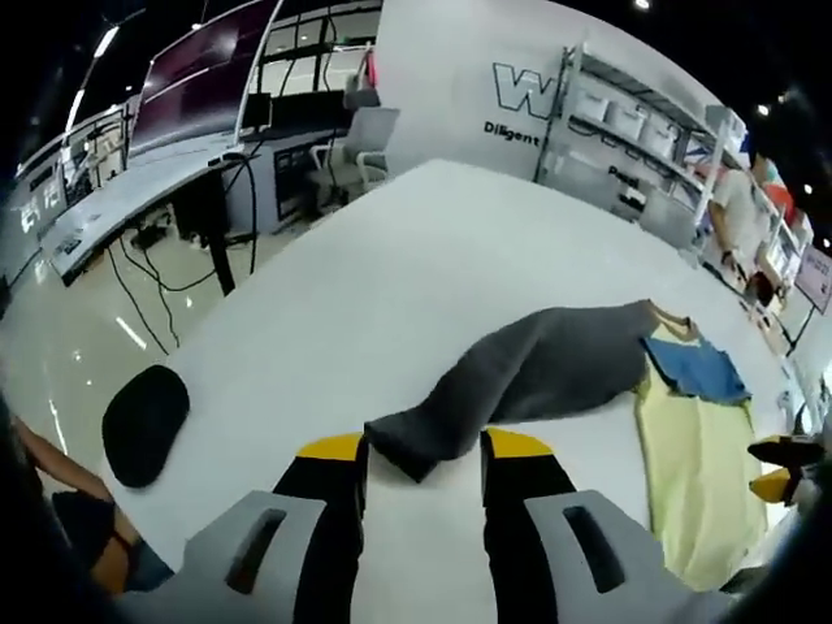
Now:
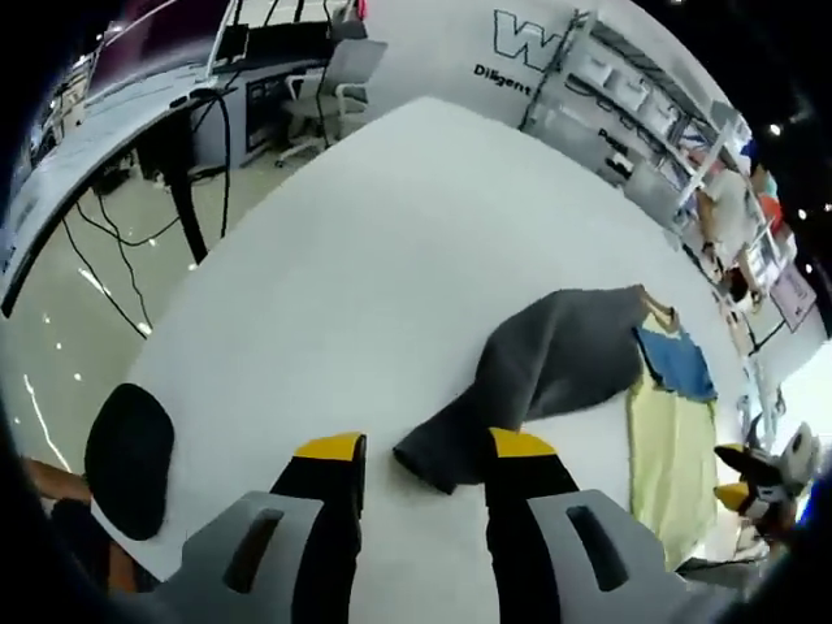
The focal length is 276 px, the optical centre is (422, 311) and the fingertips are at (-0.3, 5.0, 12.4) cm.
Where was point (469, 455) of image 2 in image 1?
[446, 444]
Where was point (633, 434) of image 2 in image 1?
[644, 438]
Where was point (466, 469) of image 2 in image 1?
[443, 458]
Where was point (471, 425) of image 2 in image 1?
[446, 420]
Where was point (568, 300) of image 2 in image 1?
[562, 316]
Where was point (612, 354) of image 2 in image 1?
[614, 362]
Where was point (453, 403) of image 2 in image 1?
[426, 399]
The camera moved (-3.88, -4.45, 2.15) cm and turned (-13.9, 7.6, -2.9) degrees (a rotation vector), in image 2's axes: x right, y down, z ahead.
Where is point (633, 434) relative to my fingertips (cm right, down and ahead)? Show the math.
Match in image 1: (644, 438)
Lens distortion: noticeable, but triangulation still works here
Corrected for the turn = (644, 438) rotated by (13.9, -7.6, 2.9) degrees = (572, 365)
Parallax in y = 365 − 434 = -69 px
Pixels from centre = 365 − 311 = 54 px
Depth = (focal length × move down − pixels from centre × move ahead) ÷ parallax = (276 × (-4.45) − 54 × 2.15) ÷ (-69) = (-1228.2 − 116.1) ÷ (-69) = -1344.3 ÷ (-69) = 19.5 cm
Right of the camera ≈ 21.1 cm
Down from the camera ≈ 12.3 cm
From the fingertips = (right, down, depth) − fingertips = (21.1, 12.3, 19.5) − (-0.3, 5.0, 12.4) = (21.4, 7.3, 7.1) cm
Would closing now pinch that exact spot? no
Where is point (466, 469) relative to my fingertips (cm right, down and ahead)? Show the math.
Match in image 1: (443, 458)
Lens distortion: too large to triangulate
Estimated depth ≈ 13.9 cm
Right of the camera ≈ 2.5 cm
Down from the camera ≈ 9.1 cm
From the fingertips = (right, down, depth) − fingertips = (2.5, 9.1, 13.9) − (-0.3, 5.0, 12.4) = (2.8, 4.1, 1.5) cm
Would closing now pinch that exact spot? no
